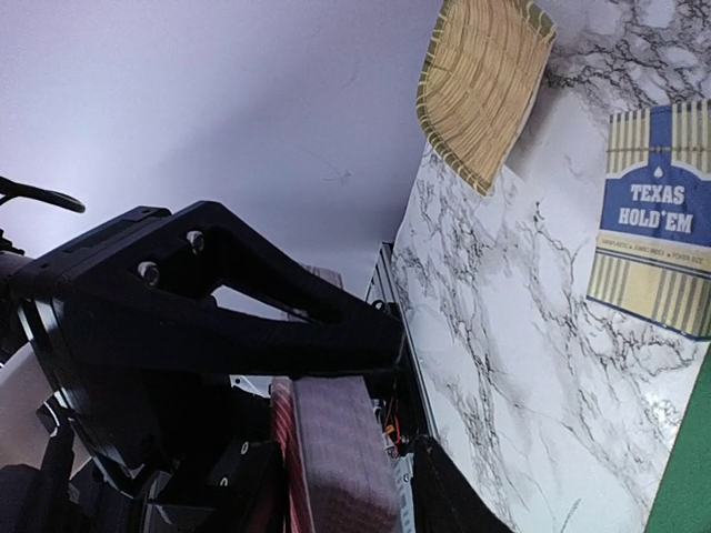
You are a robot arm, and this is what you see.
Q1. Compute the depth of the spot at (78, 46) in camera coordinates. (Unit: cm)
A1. Around 36.3 centimetres.

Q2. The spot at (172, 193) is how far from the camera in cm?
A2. Maybe 52.2 centimetres.

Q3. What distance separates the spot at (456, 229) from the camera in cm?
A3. Maybe 35.2 centimetres.

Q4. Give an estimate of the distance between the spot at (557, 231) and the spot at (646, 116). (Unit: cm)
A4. My estimate is 9.8 centimetres.

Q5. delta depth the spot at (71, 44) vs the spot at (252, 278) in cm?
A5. That's about 25.0 centimetres.

